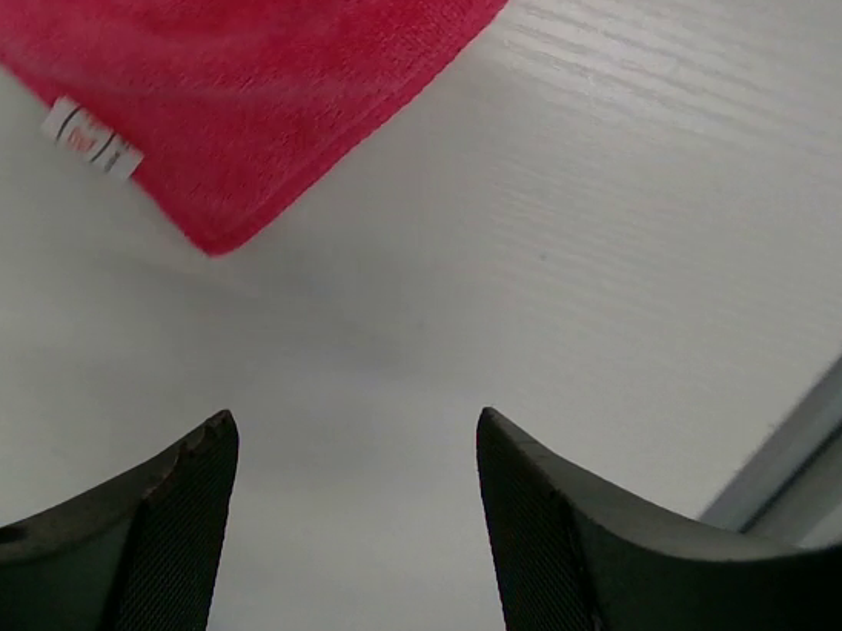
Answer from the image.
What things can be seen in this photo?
A red cloth with a small white tag, a pale tabletop, a grey strip at the lower right, and two dark gripper fingers are in view.

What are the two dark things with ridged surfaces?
They are the fingers of the gripper.

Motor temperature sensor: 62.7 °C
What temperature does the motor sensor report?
The motor temperature sensor reports 62.7 °C.

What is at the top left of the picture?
It is a piece of red cloth, like a towel.

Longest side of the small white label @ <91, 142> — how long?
2.7cm

